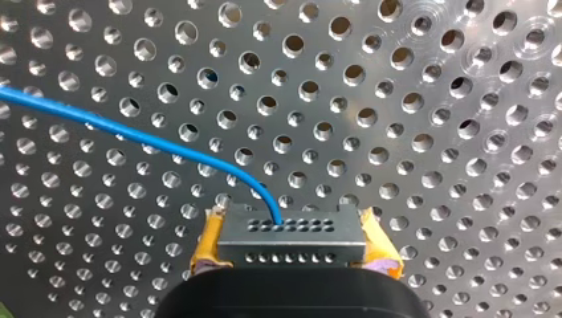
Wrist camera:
Find the distance between the spot at (530, 40) and the camera. Tell me briefly.
Its depth is about 15.9 centimetres.
The spot at (69, 298) or the grey connector at pixel (292, 247), which one's closer? Tell me briefly.
The grey connector at pixel (292, 247) is the nearer one.
Based on this photo, what's the distance between the spot at (69, 298) and the spot at (43, 276)? Tell me briefly.
Roughly 2.1 centimetres in a straight line.
What's the distance from my viewpoint to the spot at (149, 104)? Tell me briefly.
Somewhere near 18.2 centimetres.
The spot at (367, 231) — depth? Tell me briefly.
That's 12.1 centimetres.
How far is the spot at (509, 302) from where the picture was taken? Tell me briefly.
About 22.3 centimetres.
